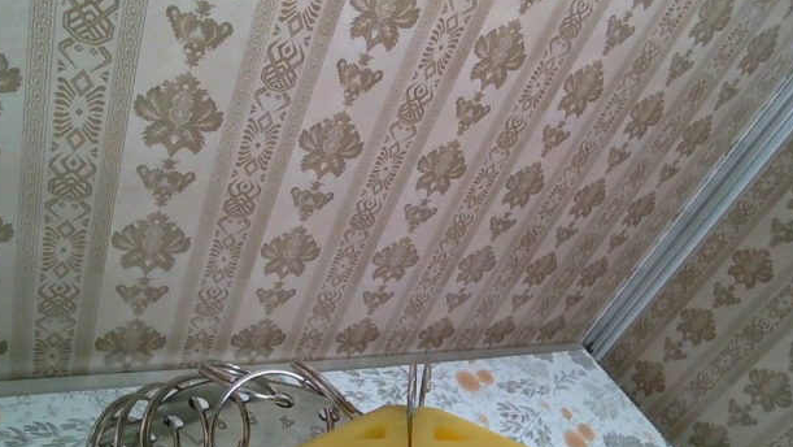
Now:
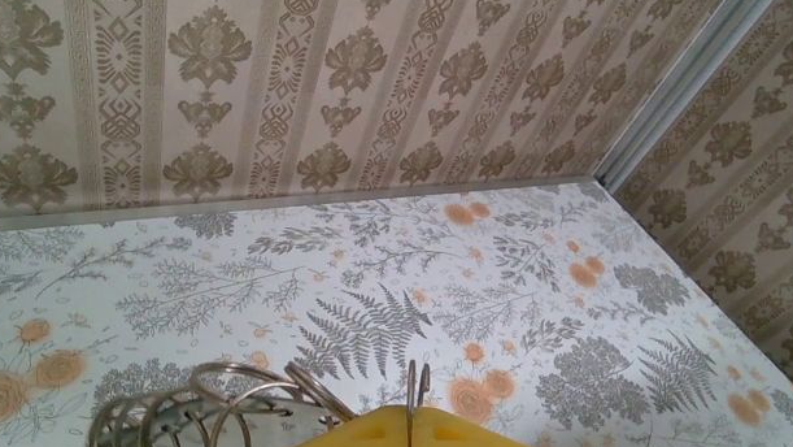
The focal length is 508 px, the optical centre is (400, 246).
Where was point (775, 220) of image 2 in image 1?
[741, 398]
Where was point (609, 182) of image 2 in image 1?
[596, 350]
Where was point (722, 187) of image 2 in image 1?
[694, 364]
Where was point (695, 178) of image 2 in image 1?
[670, 353]
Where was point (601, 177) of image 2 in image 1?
[589, 344]
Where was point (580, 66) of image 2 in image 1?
[570, 260]
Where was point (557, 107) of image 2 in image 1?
[551, 289]
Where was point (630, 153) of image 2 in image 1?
[613, 326]
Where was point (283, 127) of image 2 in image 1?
[331, 307]
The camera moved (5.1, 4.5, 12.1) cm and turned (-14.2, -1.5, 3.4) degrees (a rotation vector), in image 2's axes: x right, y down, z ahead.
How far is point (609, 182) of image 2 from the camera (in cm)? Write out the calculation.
In image 1: (596, 350)
Lens distortion: small
Corrected for the turn = (596, 350) rotated by (14.2, 1.5, -3.4) degrees = (610, 211)
Parallax in y = 211 - 182 = 29 px
Pixels from centre = 211 - 246 = -35 px
Depth = (focal length · move down - pixels from centre · move ahead) / parallax = (508 · 4.5 - (-35) · 12.1) / 29 = (2286 - (-423.5)) / 29 = 2709.5 / 29 = 93.4 cm
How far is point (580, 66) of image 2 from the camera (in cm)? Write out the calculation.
In image 1: (570, 260)
Lens distortion: small
Corrected for the turn = (570, 260) rotated by (14.2, 1.5, -3.4) degrees = (587, 121)
Parallax in y = 121 - 66 = 55 px
Pixels from centre = 121 - 246 = -125 px
Depth = (focal length · move down - pixels from centre · move ahead) / parallax = (508 · 4.5 - (-125) · 12.1) / 55 = (2286 - (-1512.5)) / 55 = 3798.5 / 55 = 69.1 cm
